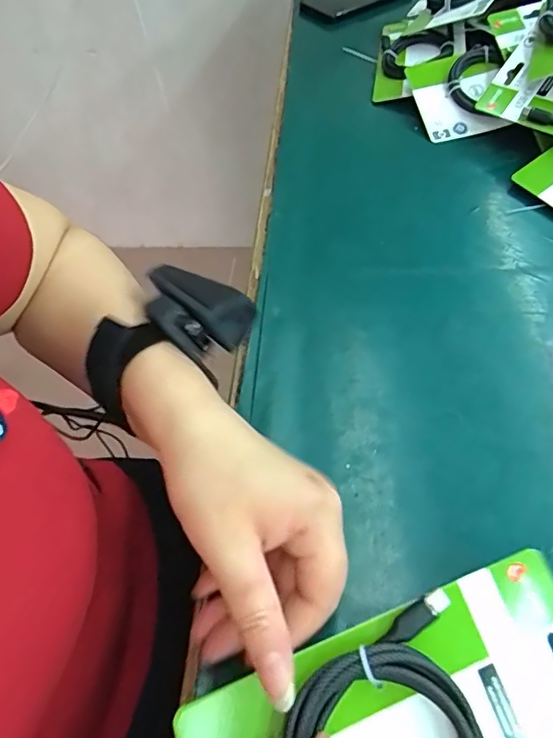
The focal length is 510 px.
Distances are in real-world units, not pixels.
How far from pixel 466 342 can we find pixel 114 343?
0.228m

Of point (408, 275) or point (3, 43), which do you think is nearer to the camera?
point (408, 275)

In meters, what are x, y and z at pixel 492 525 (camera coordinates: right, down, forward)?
(0.121, 0.085, 0.282)

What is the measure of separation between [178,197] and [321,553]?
1.300 m

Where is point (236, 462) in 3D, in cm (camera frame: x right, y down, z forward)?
(-1.7, 4.0, 23.0)

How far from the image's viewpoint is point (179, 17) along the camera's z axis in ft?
3.399

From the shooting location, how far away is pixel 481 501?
0.289 meters

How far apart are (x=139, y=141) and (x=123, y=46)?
0.226m

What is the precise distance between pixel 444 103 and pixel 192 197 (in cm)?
97.5

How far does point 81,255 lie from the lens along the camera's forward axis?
1.088ft

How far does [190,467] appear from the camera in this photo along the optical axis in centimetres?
23.1

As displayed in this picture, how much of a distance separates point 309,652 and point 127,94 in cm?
130.6

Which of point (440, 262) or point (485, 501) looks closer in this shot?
point (485, 501)

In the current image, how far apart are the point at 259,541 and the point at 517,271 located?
28.7 centimetres

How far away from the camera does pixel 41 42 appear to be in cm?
114.6

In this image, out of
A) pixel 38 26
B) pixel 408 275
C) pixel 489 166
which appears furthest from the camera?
pixel 38 26

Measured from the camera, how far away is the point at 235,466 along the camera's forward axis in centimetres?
22.9

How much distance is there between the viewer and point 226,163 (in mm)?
1262

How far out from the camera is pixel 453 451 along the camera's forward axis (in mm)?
306

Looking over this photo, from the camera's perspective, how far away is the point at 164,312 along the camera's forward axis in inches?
10.91

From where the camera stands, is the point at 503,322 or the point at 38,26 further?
the point at 38,26

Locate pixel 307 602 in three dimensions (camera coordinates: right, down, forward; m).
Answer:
(0.014, 0.100, 0.231)

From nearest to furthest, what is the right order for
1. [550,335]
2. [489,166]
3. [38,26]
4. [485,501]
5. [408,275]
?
[485,501] → [550,335] → [408,275] → [489,166] → [38,26]
